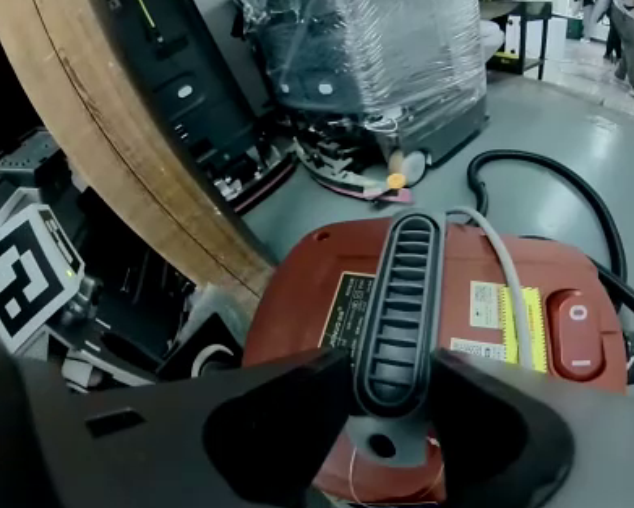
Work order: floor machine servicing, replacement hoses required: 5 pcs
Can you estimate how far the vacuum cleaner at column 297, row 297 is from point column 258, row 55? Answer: Approx. 919 mm.
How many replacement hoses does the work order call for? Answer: 5 pcs
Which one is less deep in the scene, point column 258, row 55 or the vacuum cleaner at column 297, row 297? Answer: The vacuum cleaner at column 297, row 297.
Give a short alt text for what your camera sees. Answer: Gripper at a red machine's handle
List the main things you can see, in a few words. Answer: Red machine, plastic-wrapped machine, black hose, wooden beam, black-and-white marker
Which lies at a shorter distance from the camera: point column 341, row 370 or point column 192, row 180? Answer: Point column 341, row 370.
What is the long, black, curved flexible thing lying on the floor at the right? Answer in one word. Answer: Hose
